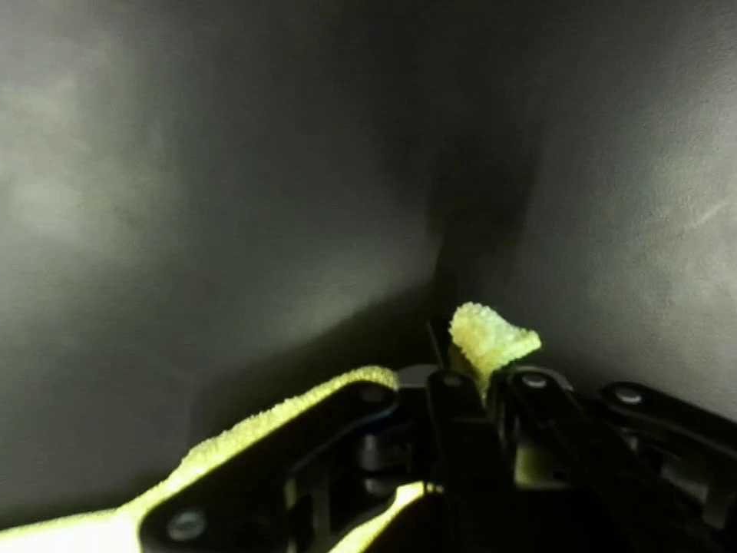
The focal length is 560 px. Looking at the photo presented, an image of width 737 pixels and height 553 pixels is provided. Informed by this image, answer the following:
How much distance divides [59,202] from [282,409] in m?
0.099

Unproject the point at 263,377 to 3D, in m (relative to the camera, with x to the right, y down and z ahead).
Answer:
(-0.038, 0.036, 0.201)

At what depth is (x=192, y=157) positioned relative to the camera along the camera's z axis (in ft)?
0.563

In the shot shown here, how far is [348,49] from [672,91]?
8.7 cm

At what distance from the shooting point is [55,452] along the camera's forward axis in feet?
0.739

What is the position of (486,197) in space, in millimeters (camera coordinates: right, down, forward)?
(35, -23, 166)

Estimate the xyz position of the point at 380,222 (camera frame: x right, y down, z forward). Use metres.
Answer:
(0.004, -0.017, 0.173)

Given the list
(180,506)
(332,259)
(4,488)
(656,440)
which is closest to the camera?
(180,506)

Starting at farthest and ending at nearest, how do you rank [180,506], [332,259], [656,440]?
[332,259] > [656,440] > [180,506]

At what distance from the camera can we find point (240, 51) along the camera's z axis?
0.516 feet

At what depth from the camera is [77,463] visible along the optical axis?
0.227m

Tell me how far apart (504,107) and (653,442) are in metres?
0.092

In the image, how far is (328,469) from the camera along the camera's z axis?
0.106 meters

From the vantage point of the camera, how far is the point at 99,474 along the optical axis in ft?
0.747

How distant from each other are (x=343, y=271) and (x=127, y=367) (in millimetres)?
91

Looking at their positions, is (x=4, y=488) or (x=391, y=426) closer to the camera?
(x=391, y=426)

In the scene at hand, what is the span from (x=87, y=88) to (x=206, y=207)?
4.8 cm

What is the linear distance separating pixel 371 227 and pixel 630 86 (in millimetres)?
80

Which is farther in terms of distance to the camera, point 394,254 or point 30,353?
point 30,353

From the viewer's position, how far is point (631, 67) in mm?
149

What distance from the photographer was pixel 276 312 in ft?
0.623

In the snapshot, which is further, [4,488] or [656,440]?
[4,488]

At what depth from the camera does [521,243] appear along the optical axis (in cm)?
17.1
